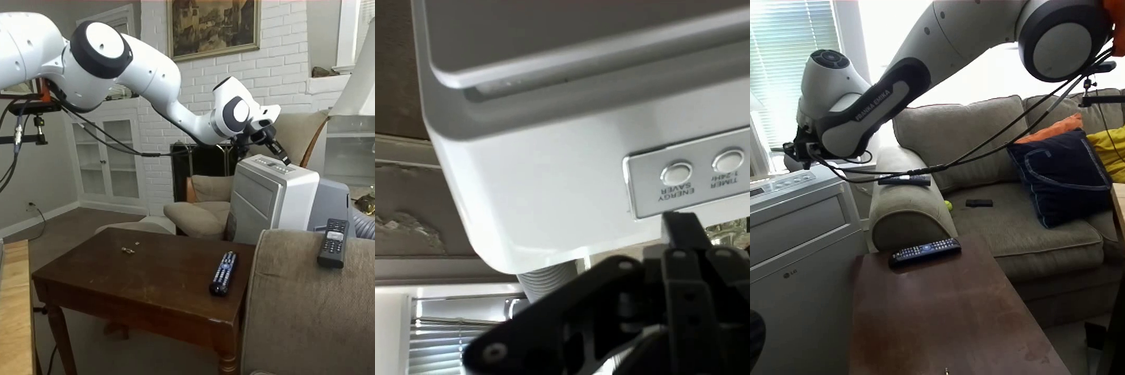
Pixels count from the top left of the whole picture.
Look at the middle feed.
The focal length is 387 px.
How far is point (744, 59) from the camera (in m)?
0.155
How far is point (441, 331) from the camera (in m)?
1.067
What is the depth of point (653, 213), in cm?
20.3
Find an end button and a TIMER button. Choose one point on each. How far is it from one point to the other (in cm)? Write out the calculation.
End button: at (677, 175), depth: about 18.3 cm
TIMER button: at (727, 161), depth: about 18.3 cm
Offset in the image plane: about 2.5 cm
Depth offset = 18.3 - 18.3 = 0.0 cm
Distance = sqrt(offset in the image plane^2 + depth offset^2) = sqrt(2.5^2 + 0.0^2) = 2.5 cm
